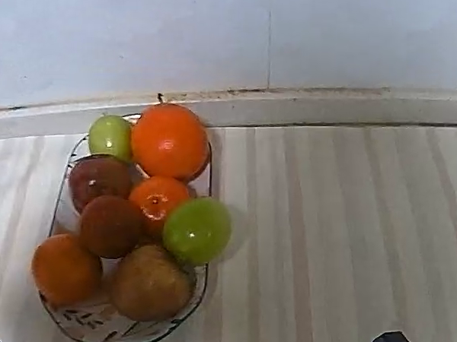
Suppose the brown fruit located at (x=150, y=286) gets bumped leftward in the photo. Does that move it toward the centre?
no
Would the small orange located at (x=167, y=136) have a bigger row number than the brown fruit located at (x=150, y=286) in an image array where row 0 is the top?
no
